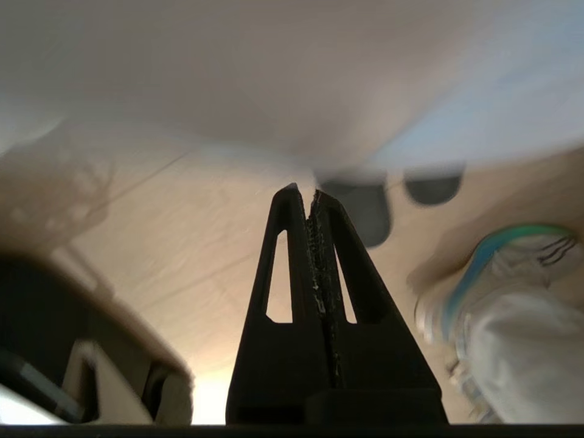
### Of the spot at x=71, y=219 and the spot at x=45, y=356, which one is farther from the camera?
spot at x=71, y=219

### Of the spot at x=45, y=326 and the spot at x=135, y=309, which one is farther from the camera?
spot at x=135, y=309

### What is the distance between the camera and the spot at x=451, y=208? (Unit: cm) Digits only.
63.6

